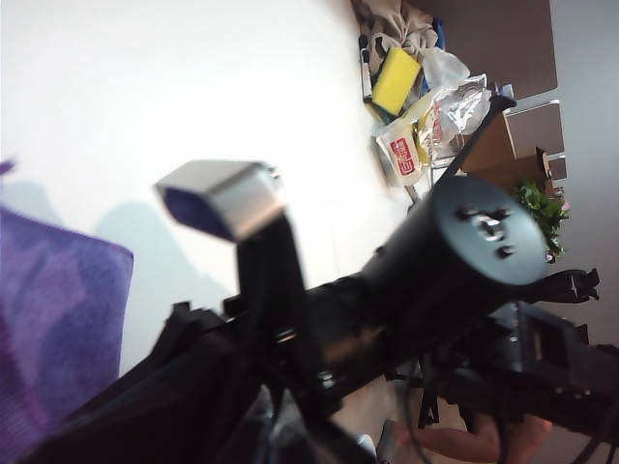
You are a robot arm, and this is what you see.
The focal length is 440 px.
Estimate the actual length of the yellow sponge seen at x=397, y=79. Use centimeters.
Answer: 10.8
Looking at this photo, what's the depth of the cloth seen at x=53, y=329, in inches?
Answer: 9.9
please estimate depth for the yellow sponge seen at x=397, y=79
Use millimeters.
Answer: 828
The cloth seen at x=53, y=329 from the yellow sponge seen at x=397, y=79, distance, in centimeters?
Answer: 73.5
